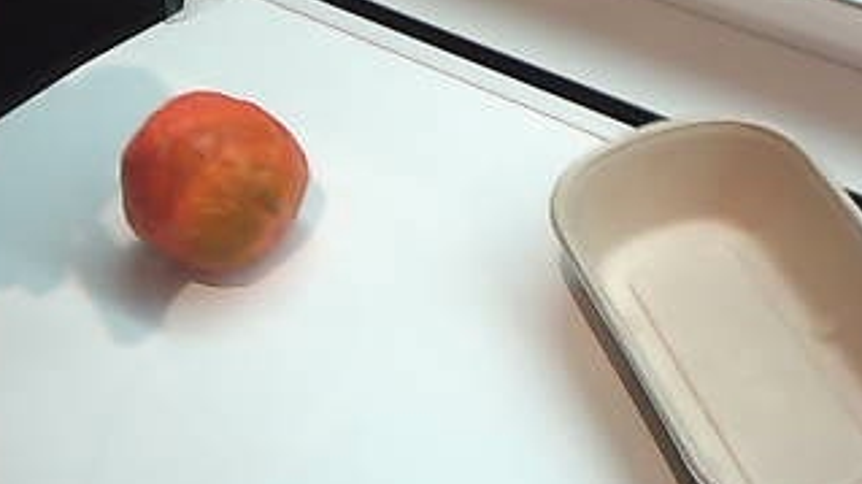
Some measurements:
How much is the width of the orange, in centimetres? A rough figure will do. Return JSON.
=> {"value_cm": 7}
